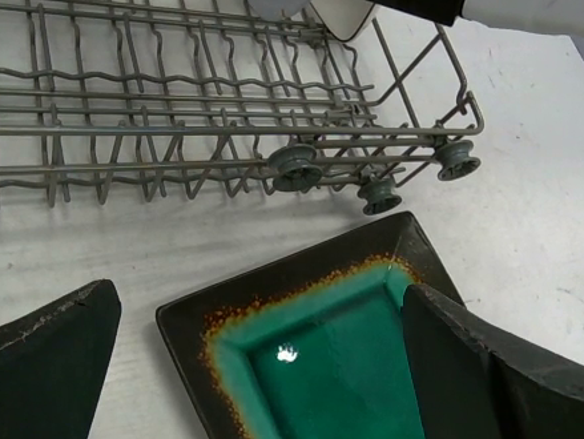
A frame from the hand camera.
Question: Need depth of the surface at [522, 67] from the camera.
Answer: Somewhere near 0.597 m.

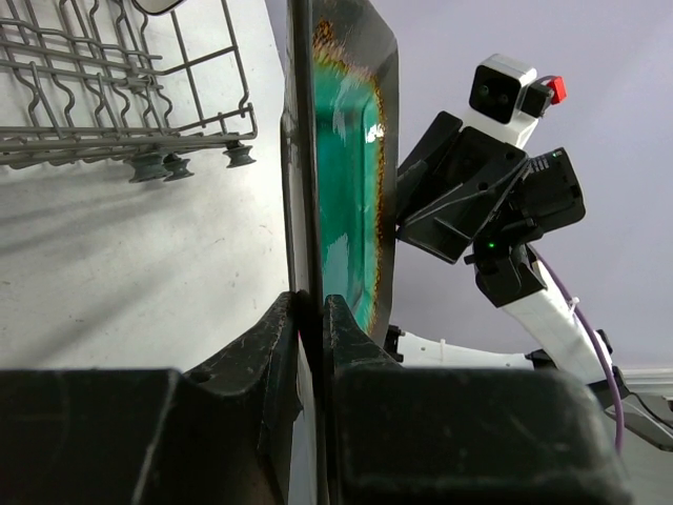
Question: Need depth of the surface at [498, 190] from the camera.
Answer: Somewhere near 0.320 m.

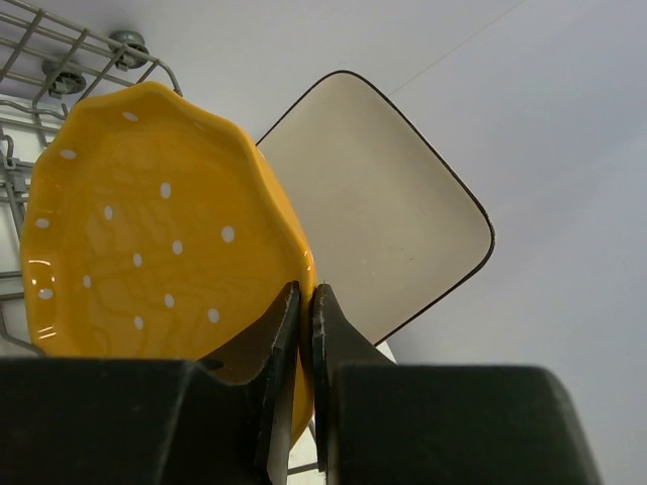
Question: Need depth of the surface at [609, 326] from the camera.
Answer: Somewhere near 0.539 m.

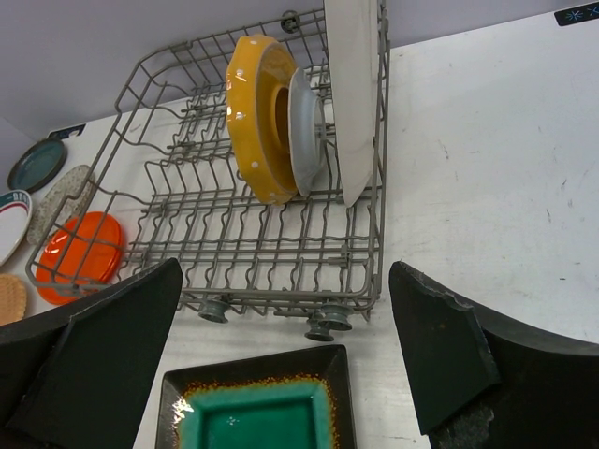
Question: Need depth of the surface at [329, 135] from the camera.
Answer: Somewhere near 0.521 m.

